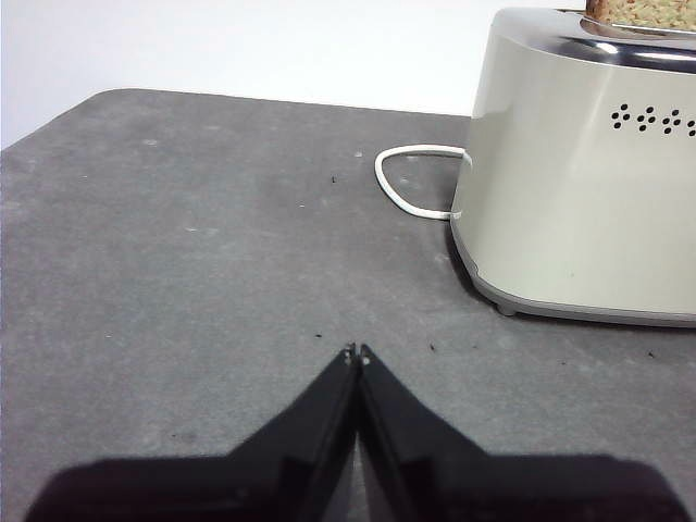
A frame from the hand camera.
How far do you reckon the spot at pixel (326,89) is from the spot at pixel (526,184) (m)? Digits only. 0.528
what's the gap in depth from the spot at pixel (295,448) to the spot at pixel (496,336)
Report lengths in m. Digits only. 0.254
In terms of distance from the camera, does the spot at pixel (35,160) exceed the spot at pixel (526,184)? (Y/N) Y
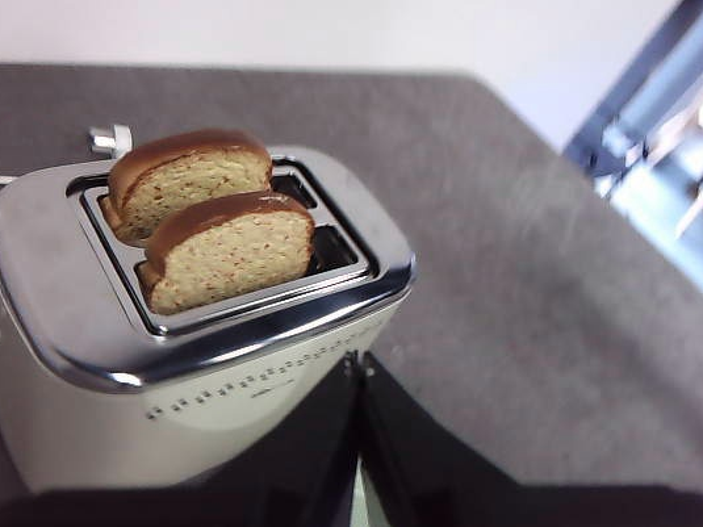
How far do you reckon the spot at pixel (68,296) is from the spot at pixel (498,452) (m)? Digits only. 0.427
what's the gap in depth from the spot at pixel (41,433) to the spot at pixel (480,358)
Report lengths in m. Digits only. 0.331
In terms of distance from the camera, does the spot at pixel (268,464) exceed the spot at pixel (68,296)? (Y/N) N
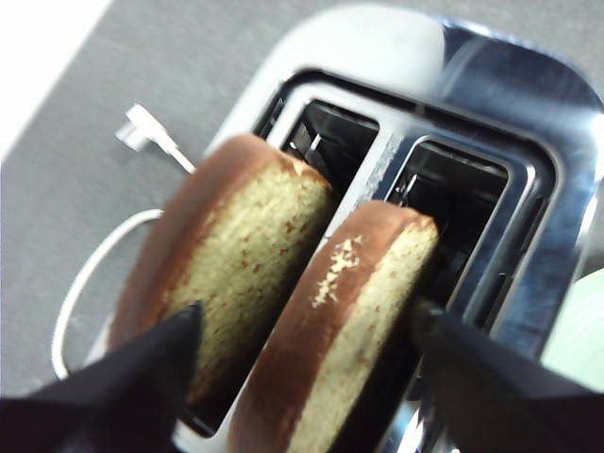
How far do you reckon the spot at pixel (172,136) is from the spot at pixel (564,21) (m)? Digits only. 0.379
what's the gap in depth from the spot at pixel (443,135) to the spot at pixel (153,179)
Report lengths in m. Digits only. 0.267
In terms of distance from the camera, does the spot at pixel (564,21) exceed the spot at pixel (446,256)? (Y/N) Y
